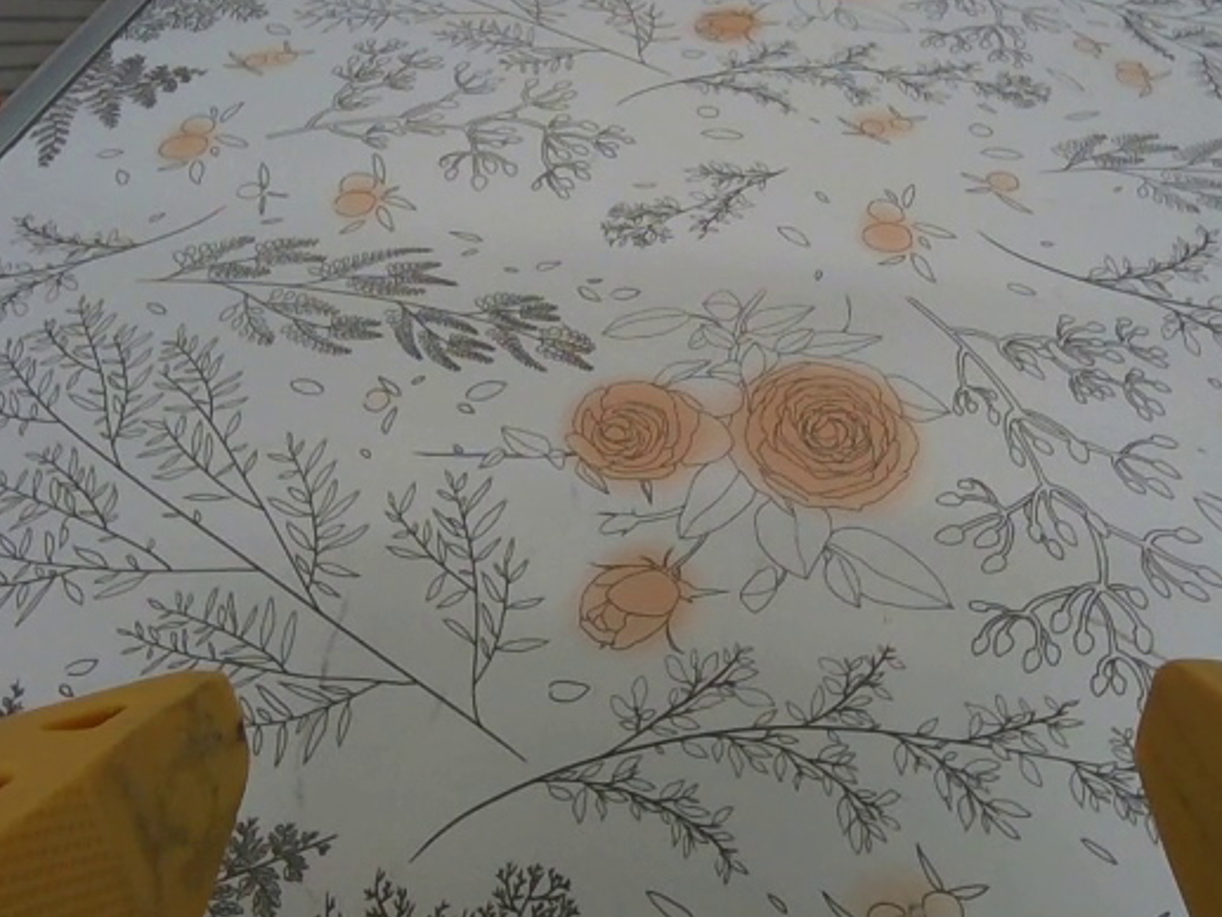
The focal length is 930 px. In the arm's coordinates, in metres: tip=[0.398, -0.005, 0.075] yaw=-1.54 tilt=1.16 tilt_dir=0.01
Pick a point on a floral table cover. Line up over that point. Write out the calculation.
Floral table cover: at (693, 355)
Going straight down, the gripper lands at: (674, 877)
Offset right in the picture ≈ 0.004 m
Offset up in the picture ≈ 0.108 m
Picture right, in the arm's axes = (cos(yaw), sin(yaw)) = (cos(-1.54), sin(-1.54)) = (0.031, -1.000)
Picture up, in the arm's axes = (-sin(yaw), cos(yaw)) = (1.000, 0.031)
Move = offset right · picture right + offset up · picture up = 0.004 · (0.031, -1.000) + 0.108 · (1.000, 0.031) = (0.108, -0.001) m
Target = tip + move = (0.398, -0.005) + (0.108, -0.001) = (0.506, -0.006) m
Length of the move = √(0.108² + (-0.001)²) = 0.108 m
Lined up to begin with (within 0.02 m)? 0.108 ≥ 0.02, so no
